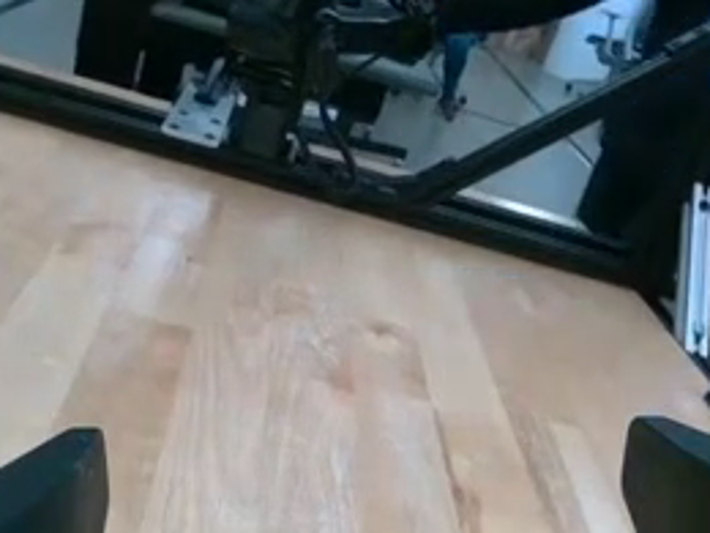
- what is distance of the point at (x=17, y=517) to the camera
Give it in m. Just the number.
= 0.08
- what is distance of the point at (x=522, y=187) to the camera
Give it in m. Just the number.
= 0.90
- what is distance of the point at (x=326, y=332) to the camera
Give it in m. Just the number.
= 0.54
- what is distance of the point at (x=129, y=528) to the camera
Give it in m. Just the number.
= 0.33
